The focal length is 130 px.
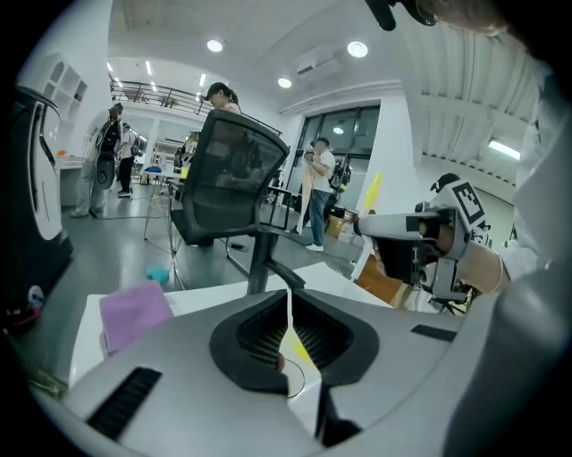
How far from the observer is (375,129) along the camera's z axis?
333.4 centimetres

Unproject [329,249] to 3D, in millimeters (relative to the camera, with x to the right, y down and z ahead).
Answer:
(727, 403, 2313)

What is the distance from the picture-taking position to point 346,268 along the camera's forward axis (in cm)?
175.9

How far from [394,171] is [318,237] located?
2860 mm

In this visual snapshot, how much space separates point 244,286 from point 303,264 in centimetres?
132.2

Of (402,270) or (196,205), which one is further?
(196,205)

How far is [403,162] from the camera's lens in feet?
8.613

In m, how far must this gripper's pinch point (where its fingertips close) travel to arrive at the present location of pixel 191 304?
0.242

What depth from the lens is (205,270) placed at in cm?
94.5

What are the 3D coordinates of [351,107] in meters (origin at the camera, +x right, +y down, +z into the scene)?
(2.371, -4.465, 3.802)

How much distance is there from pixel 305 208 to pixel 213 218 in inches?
63.04

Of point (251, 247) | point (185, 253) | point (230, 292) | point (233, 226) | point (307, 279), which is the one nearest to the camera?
point (230, 292)

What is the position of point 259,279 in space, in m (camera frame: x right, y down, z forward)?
(-0.054, 0.102, 0.246)

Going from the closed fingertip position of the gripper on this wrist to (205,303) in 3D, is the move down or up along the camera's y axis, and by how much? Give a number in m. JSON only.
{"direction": "down", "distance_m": 0.102}

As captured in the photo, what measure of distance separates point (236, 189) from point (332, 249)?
2.041m

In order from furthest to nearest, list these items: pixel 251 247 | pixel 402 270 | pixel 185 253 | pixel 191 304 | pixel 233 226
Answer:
pixel 251 247, pixel 185 253, pixel 233 226, pixel 191 304, pixel 402 270

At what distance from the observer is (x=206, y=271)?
0.945 m

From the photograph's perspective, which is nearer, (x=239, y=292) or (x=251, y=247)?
(x=239, y=292)

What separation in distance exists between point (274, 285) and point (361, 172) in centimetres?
452.2

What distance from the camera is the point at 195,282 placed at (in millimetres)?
803

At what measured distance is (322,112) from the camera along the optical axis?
4.616m

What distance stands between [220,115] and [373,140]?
4824 mm

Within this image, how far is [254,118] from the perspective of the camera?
499.0cm

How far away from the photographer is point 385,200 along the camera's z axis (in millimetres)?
2991

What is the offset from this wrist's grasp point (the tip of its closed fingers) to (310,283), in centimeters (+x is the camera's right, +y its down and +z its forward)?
(6.2, 12.5, 29.3)

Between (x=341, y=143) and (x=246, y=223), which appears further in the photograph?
(x=341, y=143)

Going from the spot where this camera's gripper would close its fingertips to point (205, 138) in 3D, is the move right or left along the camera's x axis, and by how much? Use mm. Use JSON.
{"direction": "left", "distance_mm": 330}
